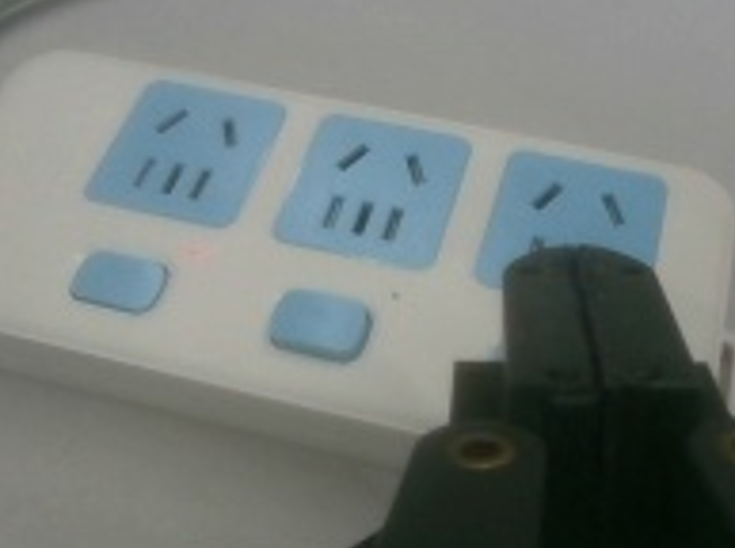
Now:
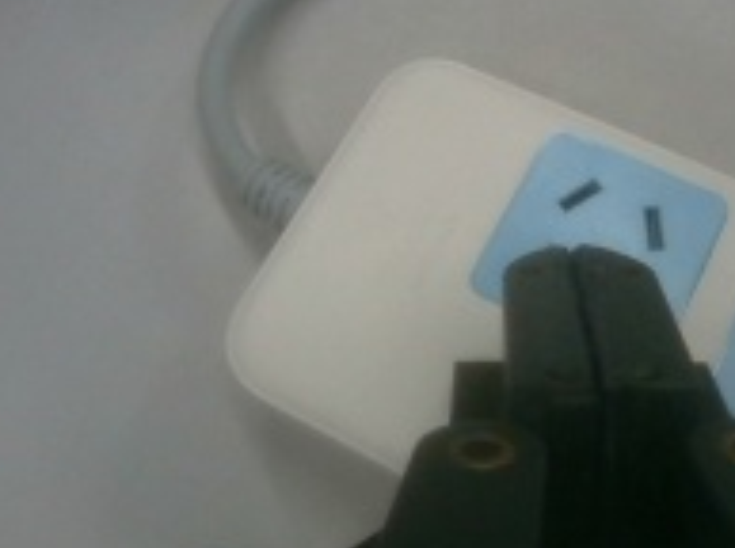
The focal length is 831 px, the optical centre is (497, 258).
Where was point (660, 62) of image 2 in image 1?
[276, 51]
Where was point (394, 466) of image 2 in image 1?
[22, 335]
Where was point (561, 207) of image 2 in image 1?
[157, 132]
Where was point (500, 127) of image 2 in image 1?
[108, 87]
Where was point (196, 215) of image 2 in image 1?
out of view
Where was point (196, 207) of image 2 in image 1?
out of view
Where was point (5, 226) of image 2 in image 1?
out of view
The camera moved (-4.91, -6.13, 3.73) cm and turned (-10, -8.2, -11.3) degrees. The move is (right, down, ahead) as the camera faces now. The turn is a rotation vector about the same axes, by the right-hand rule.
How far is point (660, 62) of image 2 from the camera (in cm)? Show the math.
Match in image 1: (276, 51)
Lens distortion: small
Without the rotation = (276, 51) rotated by (10, 8.2, 11.3) degrees = (450, -134)
Parallax in x = 450 - 660 = -210 px
Pixels from centre = 450 - 497 = -47 px
Depth = (focal length × move right - pixels from centre × move ahead) / parallax = (831 × (-4.91) - (-47) × 3.73) / (-210) = (-4080.21 - (-175.31)) / (-210) = -3904.9 / (-210) = 18.6 cm
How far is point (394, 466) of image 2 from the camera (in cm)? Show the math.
Match in image 1: (22, 335)
Lens distortion: small
Without the rotation = (22, 335) rotated by (10, 8.2, 11.3) degrees = (174, 112)
Parallax in y = 112 - 466 = -354 px
Pixels from centre = 112 - 258 = -146 px
Depth = (focal length × move down - pixels from centre × move ahead) / parallax = (831 × (-6.13) - (-146) × 3.73) / (-354) = (-5094.03 - (-544.58)) / (-354) = -4549.45 / (-354) = 12.9 cm
